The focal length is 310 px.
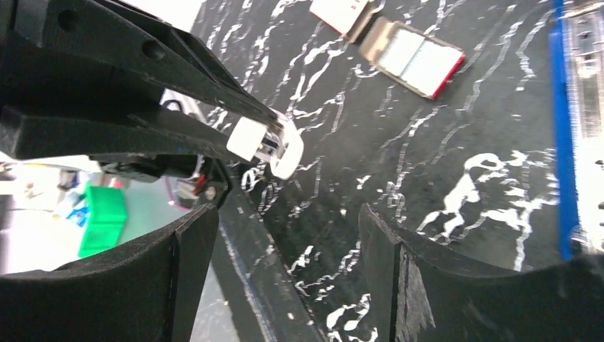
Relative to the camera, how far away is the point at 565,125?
17.5 cm

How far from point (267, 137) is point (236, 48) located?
336 mm

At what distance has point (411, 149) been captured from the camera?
250 millimetres

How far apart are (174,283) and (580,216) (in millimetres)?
200

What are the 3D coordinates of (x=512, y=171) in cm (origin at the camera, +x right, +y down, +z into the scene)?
(13.7, -0.2, 19.9)

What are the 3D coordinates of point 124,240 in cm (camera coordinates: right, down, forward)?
(-43.1, 16.0, 74.1)

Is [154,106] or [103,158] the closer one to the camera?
[154,106]

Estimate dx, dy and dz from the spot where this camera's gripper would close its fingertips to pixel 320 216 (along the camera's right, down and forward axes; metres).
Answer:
(0.026, 0.025, 0.160)

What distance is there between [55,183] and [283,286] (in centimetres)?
117.2

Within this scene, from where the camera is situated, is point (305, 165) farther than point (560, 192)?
Yes

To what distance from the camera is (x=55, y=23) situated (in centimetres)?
11.0

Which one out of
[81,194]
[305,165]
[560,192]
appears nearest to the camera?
[560,192]

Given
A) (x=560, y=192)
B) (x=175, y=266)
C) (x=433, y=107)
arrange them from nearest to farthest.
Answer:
(x=175, y=266)
(x=560, y=192)
(x=433, y=107)

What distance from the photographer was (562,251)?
0.581 ft

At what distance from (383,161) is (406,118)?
0.040 metres

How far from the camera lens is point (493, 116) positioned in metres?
0.211

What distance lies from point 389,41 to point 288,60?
14.0 cm

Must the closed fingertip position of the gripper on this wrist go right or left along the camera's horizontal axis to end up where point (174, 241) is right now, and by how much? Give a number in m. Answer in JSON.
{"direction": "left", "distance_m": 0.033}

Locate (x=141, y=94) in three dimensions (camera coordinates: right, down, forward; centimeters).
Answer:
(-9.6, -4.8, 18.4)

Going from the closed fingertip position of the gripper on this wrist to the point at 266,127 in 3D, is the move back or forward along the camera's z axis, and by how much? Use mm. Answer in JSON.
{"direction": "forward", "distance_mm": 32}

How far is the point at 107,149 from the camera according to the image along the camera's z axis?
5.92 inches

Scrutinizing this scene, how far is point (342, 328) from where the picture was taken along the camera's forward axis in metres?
0.276

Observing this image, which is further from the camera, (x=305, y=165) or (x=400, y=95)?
(x=305, y=165)

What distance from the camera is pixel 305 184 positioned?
33.0 centimetres

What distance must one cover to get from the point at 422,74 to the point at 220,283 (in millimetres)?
356

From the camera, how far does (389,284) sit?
0.098 metres

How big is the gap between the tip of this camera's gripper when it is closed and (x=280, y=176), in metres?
0.041
